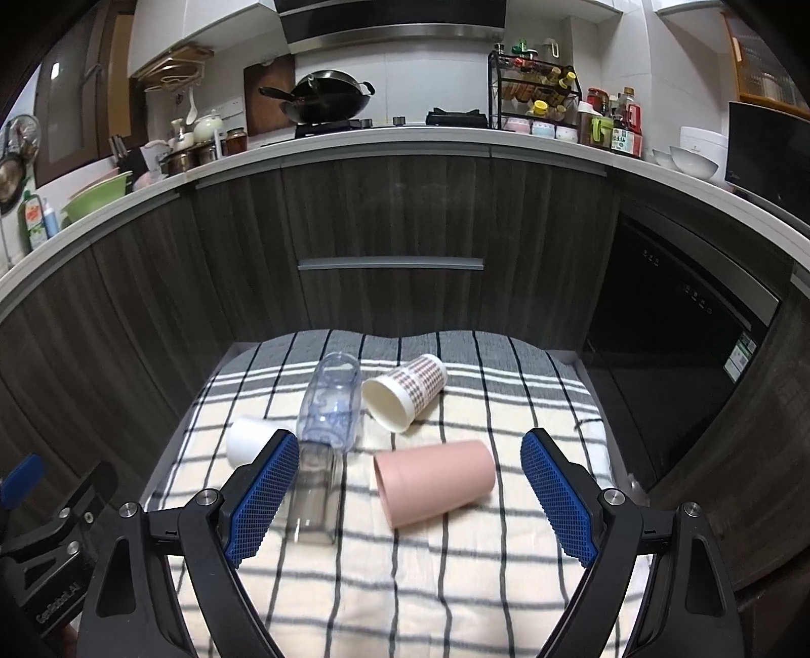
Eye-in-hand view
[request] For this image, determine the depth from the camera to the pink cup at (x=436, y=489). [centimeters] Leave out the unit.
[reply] 25.4
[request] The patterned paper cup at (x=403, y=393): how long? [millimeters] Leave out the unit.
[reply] 110
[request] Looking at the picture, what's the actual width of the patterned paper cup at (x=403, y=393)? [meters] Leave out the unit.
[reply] 0.062
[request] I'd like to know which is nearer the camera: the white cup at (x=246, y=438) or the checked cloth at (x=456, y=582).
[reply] checked cloth
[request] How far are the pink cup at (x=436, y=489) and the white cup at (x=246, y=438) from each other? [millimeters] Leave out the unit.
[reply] 198
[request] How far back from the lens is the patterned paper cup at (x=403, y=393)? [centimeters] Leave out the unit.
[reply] 33.9
